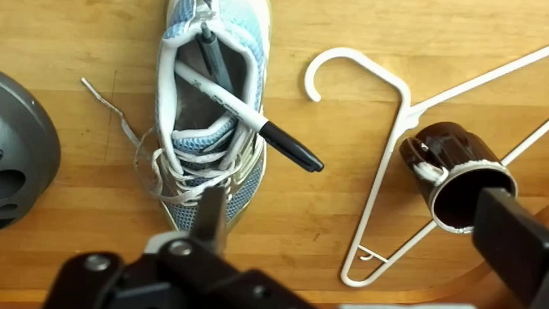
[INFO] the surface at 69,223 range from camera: 51.0 centimeters.
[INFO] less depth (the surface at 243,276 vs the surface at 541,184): The surface at 243,276.
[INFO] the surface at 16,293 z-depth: 56.1 centimeters.
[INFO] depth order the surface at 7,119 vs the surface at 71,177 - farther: The surface at 71,177.
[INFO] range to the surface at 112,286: 9.9 centimeters.
